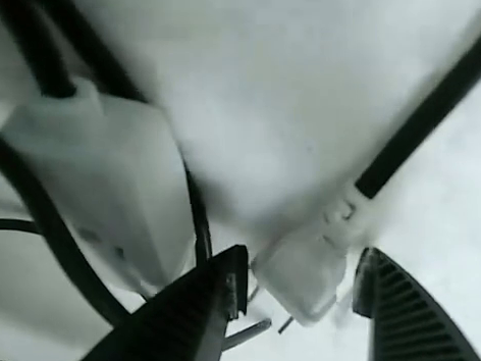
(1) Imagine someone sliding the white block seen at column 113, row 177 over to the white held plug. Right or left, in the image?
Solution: right
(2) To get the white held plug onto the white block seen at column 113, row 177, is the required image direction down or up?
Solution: up
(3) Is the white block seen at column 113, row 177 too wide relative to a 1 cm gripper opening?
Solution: yes
